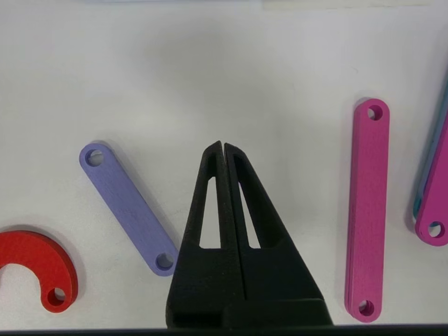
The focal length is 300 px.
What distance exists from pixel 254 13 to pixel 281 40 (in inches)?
0.93

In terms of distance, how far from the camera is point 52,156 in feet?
0.567

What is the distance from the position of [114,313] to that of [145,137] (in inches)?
4.14

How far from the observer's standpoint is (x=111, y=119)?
177 mm

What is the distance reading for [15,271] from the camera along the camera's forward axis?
168 millimetres

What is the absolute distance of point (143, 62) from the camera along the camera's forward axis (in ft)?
0.590

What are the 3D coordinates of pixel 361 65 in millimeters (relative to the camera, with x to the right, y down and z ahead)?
(84, -63, 190)

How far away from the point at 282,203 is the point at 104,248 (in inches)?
4.28

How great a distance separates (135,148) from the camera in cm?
17.7

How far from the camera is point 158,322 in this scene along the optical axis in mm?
173

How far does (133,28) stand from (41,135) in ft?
0.283

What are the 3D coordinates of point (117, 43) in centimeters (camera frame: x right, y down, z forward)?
(-6.5, -7.6, 17.9)

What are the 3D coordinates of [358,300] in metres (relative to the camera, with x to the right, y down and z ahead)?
(0.076, 0.075, 0.177)

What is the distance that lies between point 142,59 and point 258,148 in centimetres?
8.9

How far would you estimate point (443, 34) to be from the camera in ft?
0.642

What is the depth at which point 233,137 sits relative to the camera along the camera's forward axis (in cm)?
18.2

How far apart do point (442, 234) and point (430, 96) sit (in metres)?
0.083

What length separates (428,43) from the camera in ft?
0.639
